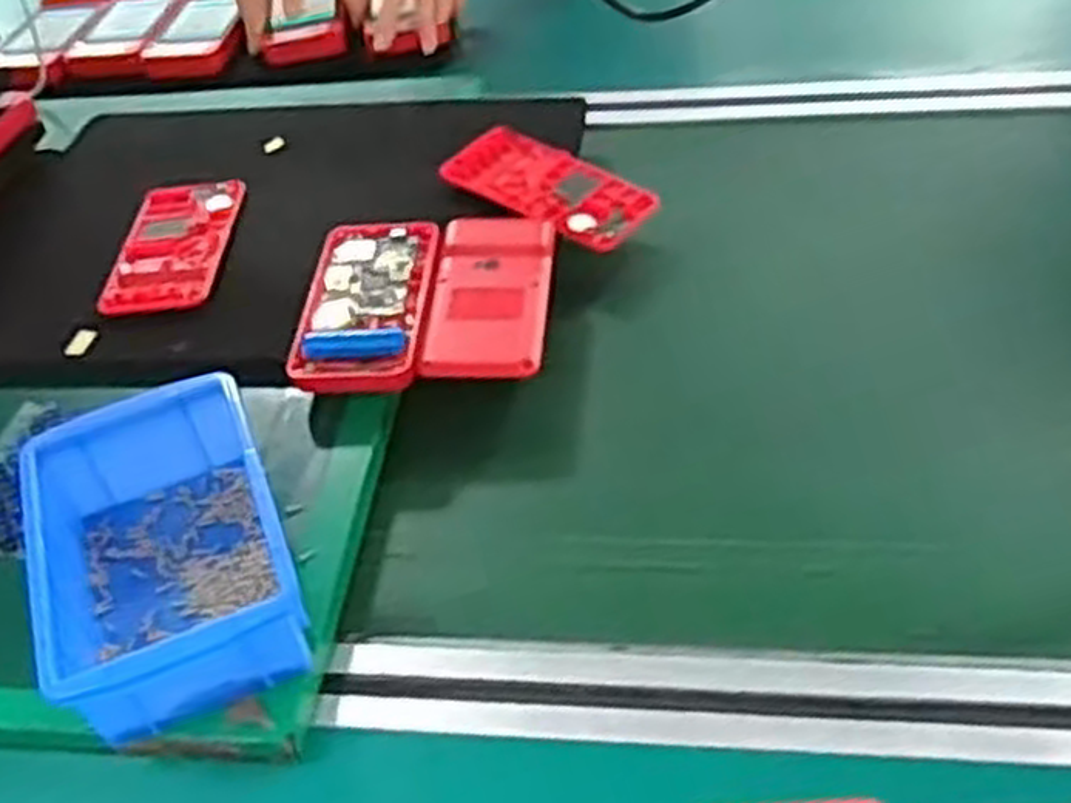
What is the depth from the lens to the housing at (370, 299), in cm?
60.3
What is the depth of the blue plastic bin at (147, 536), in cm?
48.6
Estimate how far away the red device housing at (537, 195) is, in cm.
67.1
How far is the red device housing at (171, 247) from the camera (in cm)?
66.8
